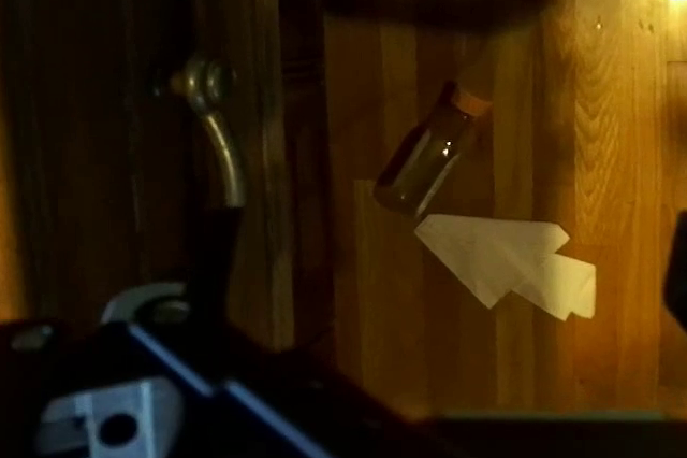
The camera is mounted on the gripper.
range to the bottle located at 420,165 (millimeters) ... 1064
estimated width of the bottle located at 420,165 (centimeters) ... 7.3
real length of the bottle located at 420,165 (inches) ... 7.6
